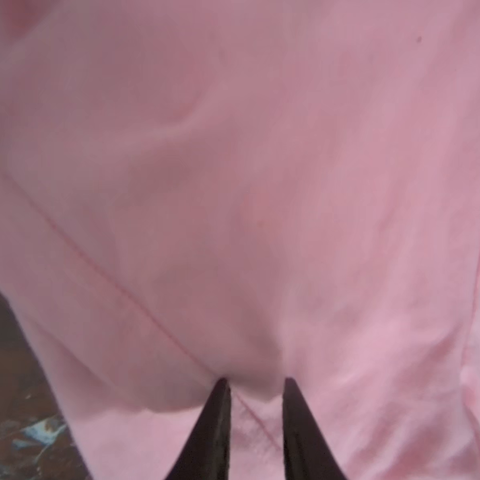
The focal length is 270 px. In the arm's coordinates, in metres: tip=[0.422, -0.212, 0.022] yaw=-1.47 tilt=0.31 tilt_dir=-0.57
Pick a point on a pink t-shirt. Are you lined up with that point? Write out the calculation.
Pink t-shirt: at (416, 220)
Spot straight below the gripper: (250, 385)
Gap right in the picture ≈ 0.060 m
Gap up in the picture ≈ 0.055 m
Picture right, in the arm's axes = (cos(yaw), sin(yaw)) = (cos(-1.47), sin(-1.47)) = (0.101, -0.995)
Picture up, in the arm's axes = (-sin(yaw), cos(yaw)) = (0.995, 0.101)
Move = gap right × picture right + gap up × picture up = 0.060 × (0.101, -0.995) + 0.055 × (0.995, 0.101) = (0.061, -0.054) m
Goal = tip + move = (0.422, -0.212) + (0.061, -0.054) = (0.483, -0.266) m
Length of the move = √(0.061² + (-0.054)²) = 0.081 m
Lined up (within 0.02 m)? 0.081 ≥ 0.02, so no
